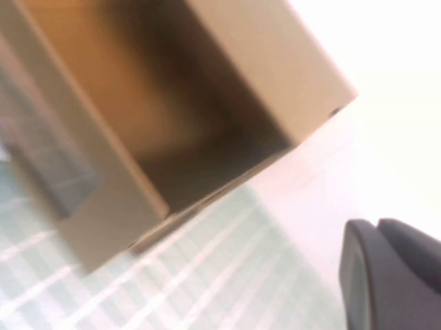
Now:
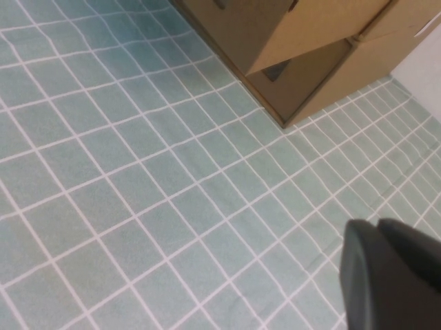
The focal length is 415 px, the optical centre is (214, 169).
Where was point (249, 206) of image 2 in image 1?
out of view
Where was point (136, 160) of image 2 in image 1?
out of view
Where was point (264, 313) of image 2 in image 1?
out of view
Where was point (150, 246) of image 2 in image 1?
out of view
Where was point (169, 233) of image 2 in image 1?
out of view
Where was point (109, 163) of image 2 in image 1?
out of view
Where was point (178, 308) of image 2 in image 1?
out of view
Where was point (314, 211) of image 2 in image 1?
out of view
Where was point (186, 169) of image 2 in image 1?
out of view
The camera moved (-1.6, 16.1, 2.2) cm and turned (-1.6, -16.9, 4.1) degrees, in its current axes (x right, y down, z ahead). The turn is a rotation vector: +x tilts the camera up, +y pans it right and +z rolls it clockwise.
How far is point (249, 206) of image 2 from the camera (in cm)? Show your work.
In image 1: out of view, so can't triangulate
Depth by eye ≈ 42.7 cm
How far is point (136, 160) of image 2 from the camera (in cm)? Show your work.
In image 1: out of view, so can't triangulate
Depth by eye ≈ 40.1 cm
